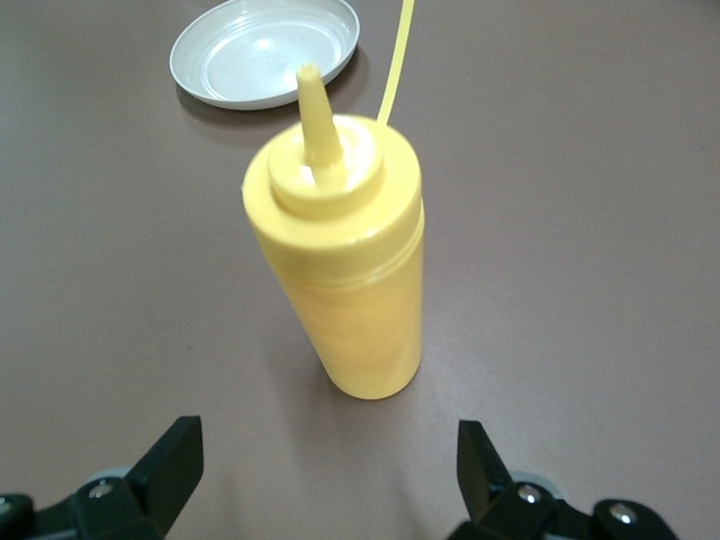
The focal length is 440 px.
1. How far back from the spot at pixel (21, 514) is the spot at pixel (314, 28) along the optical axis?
0.378m
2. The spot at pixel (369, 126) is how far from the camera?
0.147m
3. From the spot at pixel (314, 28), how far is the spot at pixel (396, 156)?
0.412m
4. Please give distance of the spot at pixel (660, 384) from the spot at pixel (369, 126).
0.231m
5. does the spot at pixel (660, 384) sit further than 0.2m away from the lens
Yes
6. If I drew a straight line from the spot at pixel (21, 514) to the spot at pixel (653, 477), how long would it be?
0.270m
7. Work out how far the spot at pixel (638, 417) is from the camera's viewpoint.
0.243m
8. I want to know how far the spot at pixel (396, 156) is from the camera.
0.141m
